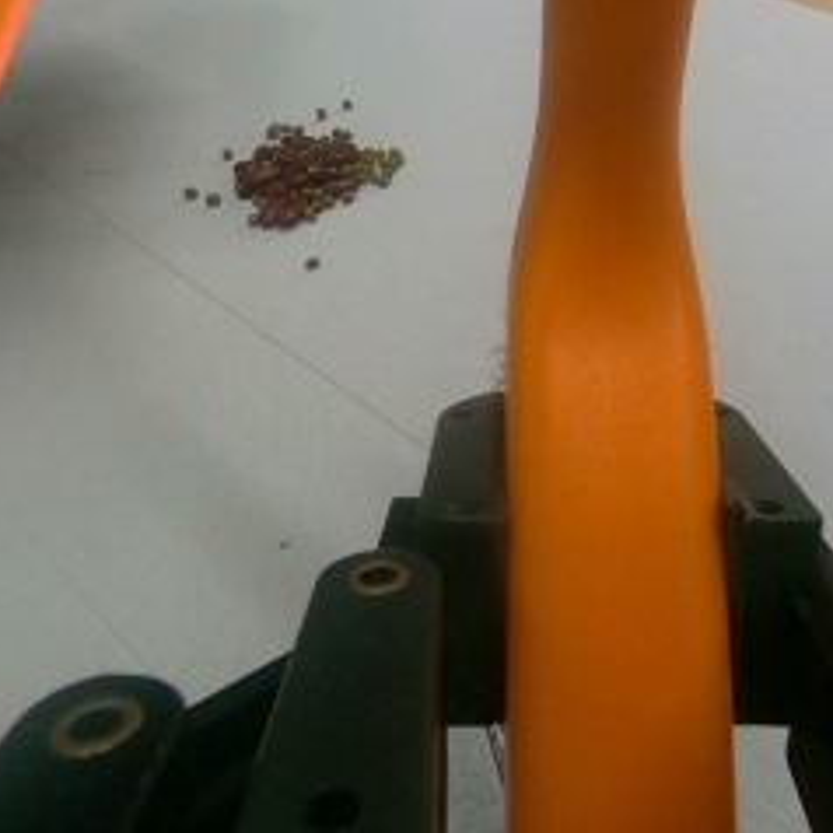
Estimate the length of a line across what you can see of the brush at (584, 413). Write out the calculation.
Real size ≈ 2.3 cm
Opposite edges: (509, 413), (712, 413)
Apparent size = 712 - 509 = 203 px
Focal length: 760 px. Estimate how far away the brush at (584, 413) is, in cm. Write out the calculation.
Depth = focal length · real size / apparent size = 760 · 2.3 / 203 = 8.6 cm
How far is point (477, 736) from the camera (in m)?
0.178
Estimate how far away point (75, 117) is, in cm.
34.4
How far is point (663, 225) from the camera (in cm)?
9.2
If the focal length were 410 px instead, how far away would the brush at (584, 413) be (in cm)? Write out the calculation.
Depth = focal length · real size / apparent size = 410 · 2.3 / 203 = 4.6 cm
